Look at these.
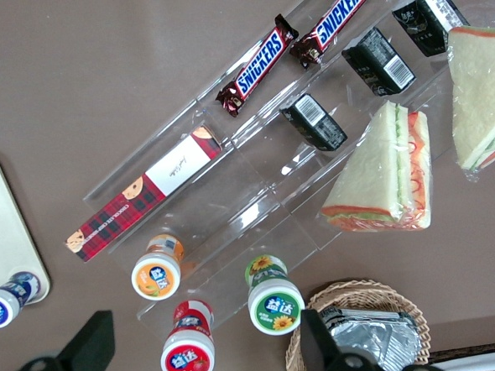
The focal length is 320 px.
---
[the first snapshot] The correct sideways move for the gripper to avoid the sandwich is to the left.
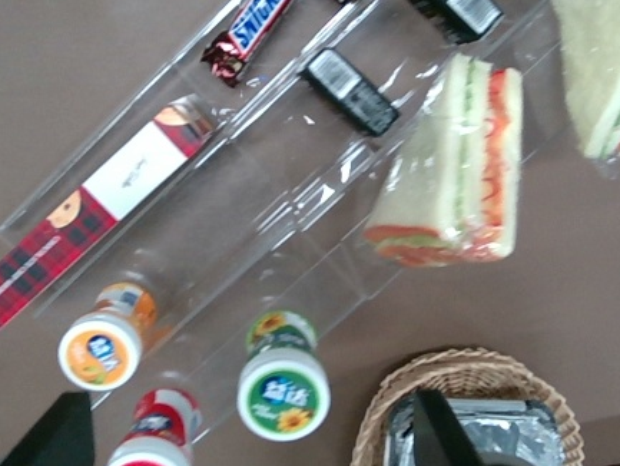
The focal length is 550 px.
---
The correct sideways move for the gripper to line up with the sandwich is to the right.
